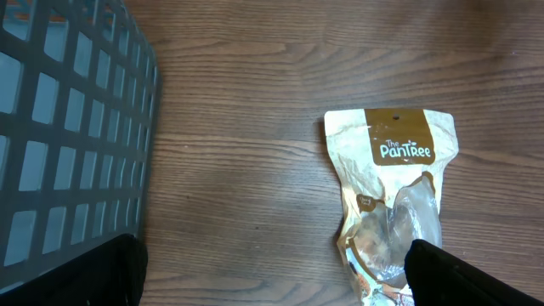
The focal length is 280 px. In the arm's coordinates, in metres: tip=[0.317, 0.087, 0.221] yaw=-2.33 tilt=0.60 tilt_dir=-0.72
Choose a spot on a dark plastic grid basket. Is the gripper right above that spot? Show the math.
Dark plastic grid basket: pixel (82, 82)
Spot straight below the gripper: (277, 210)
Offset right in the image ≈ -0.126 m
Offset up in the image ≈ 0.090 m
Image right, in the arm's axes = (cos(yaw), sin(yaw)) = (cos(-2.33), sin(-2.33)) = (-0.688, -0.725)
Image up, in the arm's axes = (-sin(yaw), cos(yaw)) = (0.725, -0.688)
Move = offset right × image right + offset up × image up = -0.126 × (-0.688, -0.725) + 0.090 × (0.725, -0.688) = (0.152, 0.029) m
New position = tip + move = (0.317, 0.087) + (0.152, 0.029) = (0.469, 0.116) m
Length of the move = √(0.152² + 0.029²) = 0.155 m
Lined up (within 0.02 m)? 0.155 ≥ 0.02, so no
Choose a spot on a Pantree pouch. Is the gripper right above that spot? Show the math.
Pantree pouch: pixel (392, 144)
Spot straight below the gripper: (277, 210)
Offset right in the image ≈ 0.116 m
Offset up in the image ≈ 0.069 m
Image right, in the arm's axes = (cos(yaw), sin(yaw)) = (cos(-2.33), sin(-2.33)) = (-0.688, -0.725)
Image up, in the arm's axes = (-sin(yaw), cos(yaw)) = (0.725, -0.688)
Move = offset right × image right + offset up × image up = 0.116 × (-0.688, -0.725) + 0.069 × (0.725, -0.688) = (-0.030, -0.132) m
New position = tip + move = (0.317, 0.087) + (-0.030, -0.132) = (0.287, -0.045) m
Length of the move = √((-0.030)² + (-0.132)²) = 0.135 m
Lined up (within 0.02 m)? 0.135 ≥ 0.02, so no
